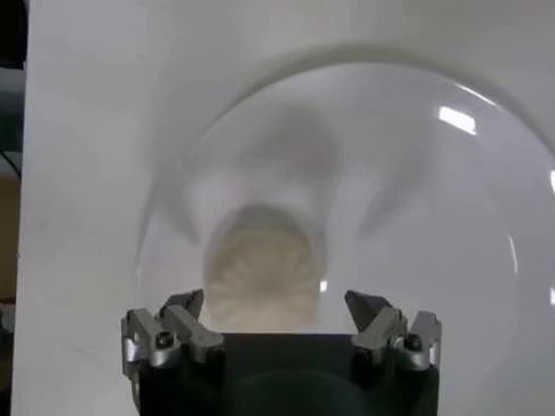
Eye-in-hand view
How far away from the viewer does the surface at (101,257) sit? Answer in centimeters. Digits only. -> 26.5
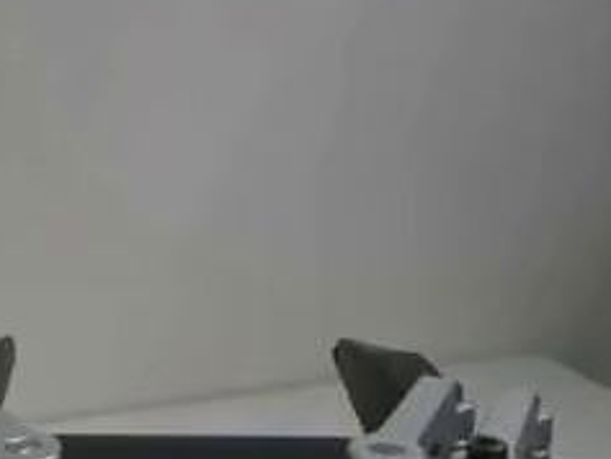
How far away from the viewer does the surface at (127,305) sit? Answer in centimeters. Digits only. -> 72.4
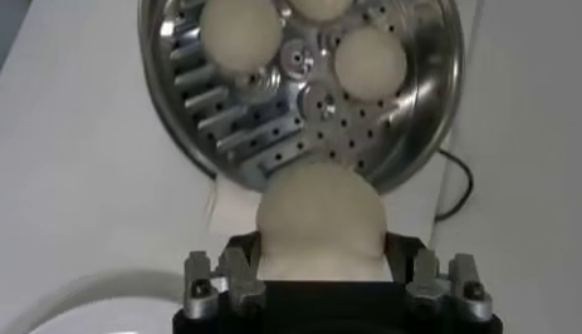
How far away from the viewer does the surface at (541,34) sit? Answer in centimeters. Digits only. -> 68.2
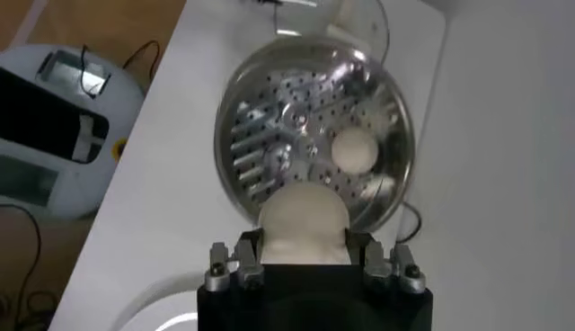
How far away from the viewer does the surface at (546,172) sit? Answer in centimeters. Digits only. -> 40.9
